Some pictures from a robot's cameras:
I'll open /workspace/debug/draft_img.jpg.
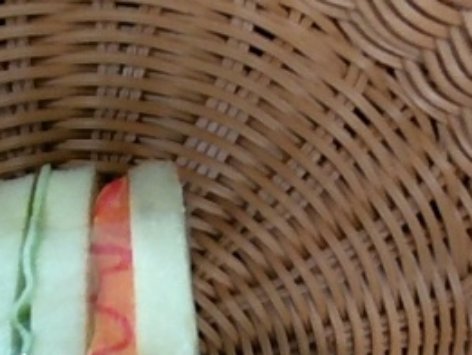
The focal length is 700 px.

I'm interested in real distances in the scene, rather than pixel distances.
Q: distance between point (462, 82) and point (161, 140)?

7.4 cm

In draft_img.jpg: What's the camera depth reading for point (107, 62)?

17.7 cm

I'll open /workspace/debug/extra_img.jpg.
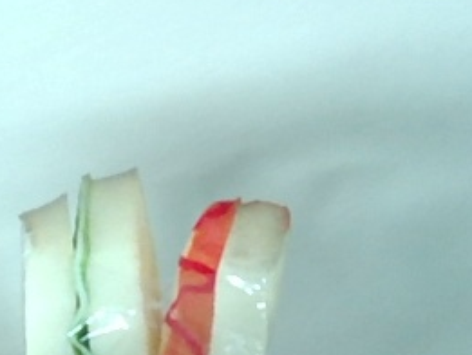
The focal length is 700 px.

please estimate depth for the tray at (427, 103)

24.3 cm

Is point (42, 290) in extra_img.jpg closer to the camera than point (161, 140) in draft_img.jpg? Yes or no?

Yes

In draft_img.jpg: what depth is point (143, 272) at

14.4 cm

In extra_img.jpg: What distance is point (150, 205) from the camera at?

24.4 cm

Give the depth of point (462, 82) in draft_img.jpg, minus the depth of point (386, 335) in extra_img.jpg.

-9.6 cm

